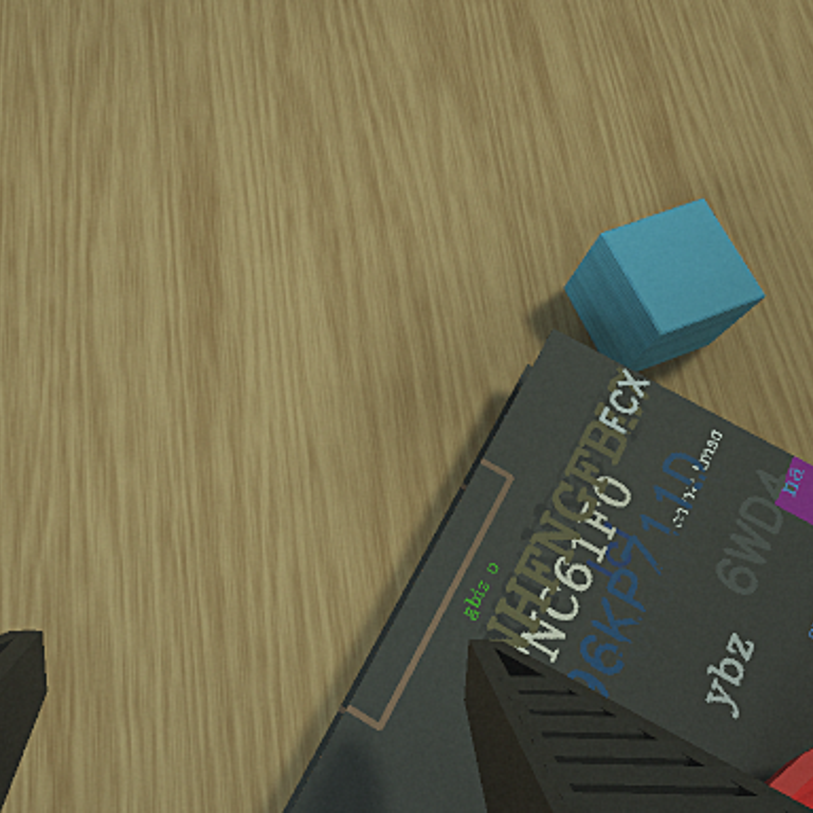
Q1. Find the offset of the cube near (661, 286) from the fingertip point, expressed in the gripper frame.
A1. Right: 8.0 centimetres, up: 4.4 centimetres, forward: 7.0 centimetres.

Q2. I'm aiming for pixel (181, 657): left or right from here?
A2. Left.

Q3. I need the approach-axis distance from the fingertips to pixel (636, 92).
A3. 13.4 centimetres.

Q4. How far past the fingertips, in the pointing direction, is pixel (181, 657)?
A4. 4.4 centimetres.

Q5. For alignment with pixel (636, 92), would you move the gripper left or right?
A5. Right.

